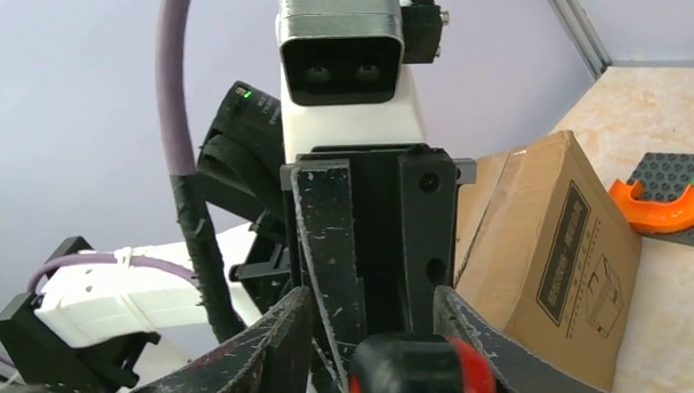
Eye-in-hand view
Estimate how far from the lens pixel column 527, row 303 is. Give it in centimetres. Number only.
40.1
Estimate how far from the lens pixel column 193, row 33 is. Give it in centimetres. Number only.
70.6
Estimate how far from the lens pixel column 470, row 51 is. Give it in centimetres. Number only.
83.1
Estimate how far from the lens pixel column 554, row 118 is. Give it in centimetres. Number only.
91.3
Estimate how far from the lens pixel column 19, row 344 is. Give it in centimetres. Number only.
39.3
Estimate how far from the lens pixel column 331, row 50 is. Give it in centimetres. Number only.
17.8
